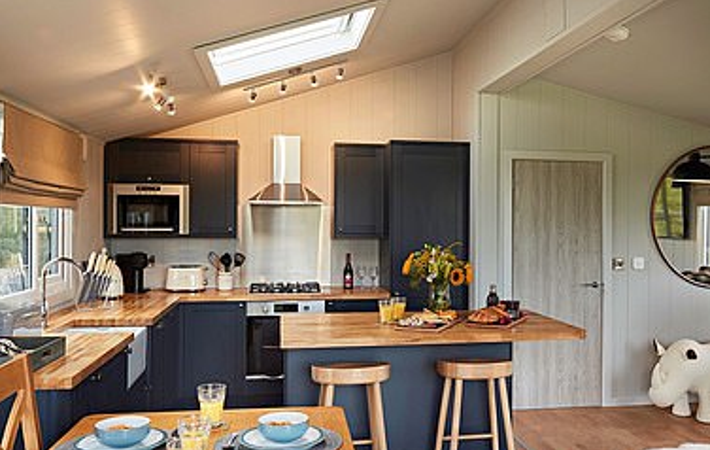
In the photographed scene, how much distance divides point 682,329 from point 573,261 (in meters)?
1.15

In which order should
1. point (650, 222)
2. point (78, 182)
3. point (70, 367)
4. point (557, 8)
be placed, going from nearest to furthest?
point (70, 367) → point (557, 8) → point (78, 182) → point (650, 222)

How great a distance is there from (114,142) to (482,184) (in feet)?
9.48

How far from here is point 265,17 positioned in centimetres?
368

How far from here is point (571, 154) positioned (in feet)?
18.1

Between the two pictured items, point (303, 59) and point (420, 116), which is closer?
point (303, 59)

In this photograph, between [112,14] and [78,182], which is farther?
[78,182]

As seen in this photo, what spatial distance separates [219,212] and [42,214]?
1.37 metres

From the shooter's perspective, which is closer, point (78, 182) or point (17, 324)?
point (17, 324)

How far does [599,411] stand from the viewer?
5304 mm

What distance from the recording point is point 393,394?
3531 mm

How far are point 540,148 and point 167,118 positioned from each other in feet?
9.51

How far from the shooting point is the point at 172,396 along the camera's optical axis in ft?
16.8

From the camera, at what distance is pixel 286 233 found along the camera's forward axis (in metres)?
6.05

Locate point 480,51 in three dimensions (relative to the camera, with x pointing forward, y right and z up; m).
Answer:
(5.14, 0.94, 1.28)

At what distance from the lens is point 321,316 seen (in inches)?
159

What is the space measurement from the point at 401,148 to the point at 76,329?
2.62 metres

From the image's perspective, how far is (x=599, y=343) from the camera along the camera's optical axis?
5.49 meters

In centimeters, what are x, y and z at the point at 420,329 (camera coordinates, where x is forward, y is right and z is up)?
(348, 33, -53)

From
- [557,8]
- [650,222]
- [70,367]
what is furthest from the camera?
[650,222]

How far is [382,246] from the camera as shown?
596cm

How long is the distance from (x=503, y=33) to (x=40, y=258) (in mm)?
3330

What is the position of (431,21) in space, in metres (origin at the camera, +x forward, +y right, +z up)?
(4.86, 0.54, 1.41)
